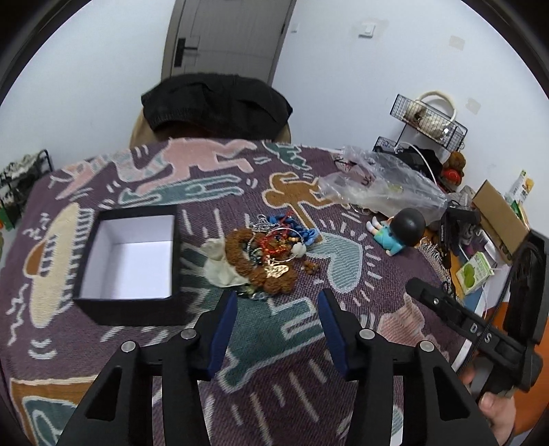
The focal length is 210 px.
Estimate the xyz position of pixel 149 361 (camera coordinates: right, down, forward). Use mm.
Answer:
(-49, 48, 61)

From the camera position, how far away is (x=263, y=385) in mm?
157

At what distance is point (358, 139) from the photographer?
2.961 ft

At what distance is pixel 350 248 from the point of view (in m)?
0.317

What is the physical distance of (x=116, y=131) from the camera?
3.557 ft

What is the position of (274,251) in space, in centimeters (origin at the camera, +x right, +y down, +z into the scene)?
(-0.2, 1.5, 25.1)

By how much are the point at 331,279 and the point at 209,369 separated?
0.744ft

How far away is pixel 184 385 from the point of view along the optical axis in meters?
0.050

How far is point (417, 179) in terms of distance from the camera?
360 mm

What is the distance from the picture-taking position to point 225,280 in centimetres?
21.6

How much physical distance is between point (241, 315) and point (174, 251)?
0.306 feet

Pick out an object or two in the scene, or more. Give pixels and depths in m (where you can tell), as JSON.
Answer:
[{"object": "open black box", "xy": [129, 264], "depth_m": 0.208}, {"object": "black jacket", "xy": [216, 103], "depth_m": 0.527}, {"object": "small doll", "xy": [400, 231], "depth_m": 0.295}, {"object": "crumpled clear plastic bag", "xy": [377, 182]}]

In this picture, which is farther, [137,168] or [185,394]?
[137,168]

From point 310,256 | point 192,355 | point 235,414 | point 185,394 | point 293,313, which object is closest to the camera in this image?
point 185,394

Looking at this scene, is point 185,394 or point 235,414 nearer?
point 185,394

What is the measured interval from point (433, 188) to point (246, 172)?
1.264 ft

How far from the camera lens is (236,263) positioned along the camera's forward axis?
22.0cm

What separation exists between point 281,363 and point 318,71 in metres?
1.404
